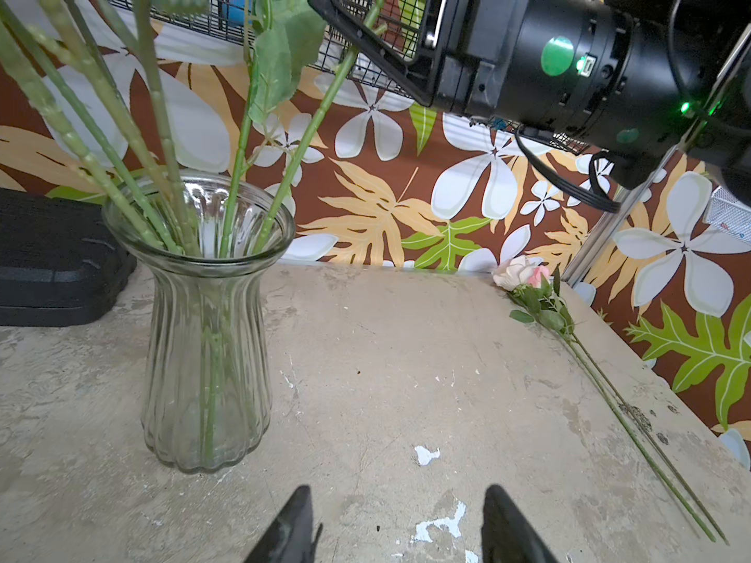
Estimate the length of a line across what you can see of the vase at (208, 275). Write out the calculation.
Real size ≈ 22.3 cm
Opposite edges: (190, 172), (242, 458)
Size in pixels = sqrt((242 - 190)^2 + (458 - 172)^2) = 291 px
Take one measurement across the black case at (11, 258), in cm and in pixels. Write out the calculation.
Real size ≈ 14.0 cm
Opposite edges: (1, 325), (23, 192)
Size in pixels = sqrt((23 - 1)^2 + (325 - 192)^2) = 135 px
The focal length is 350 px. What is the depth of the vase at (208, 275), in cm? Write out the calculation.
Distance = focal length * real size / size in pixels = 350 * 22.3 / 291 = 26.8 cm
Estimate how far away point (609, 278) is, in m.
0.822
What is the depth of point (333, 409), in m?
0.386
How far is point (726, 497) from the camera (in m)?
0.487
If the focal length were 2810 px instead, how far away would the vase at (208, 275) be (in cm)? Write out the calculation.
Distance = focal length * real size / size in pixels = 2810 * 22.3 / 291 = 215.3 cm
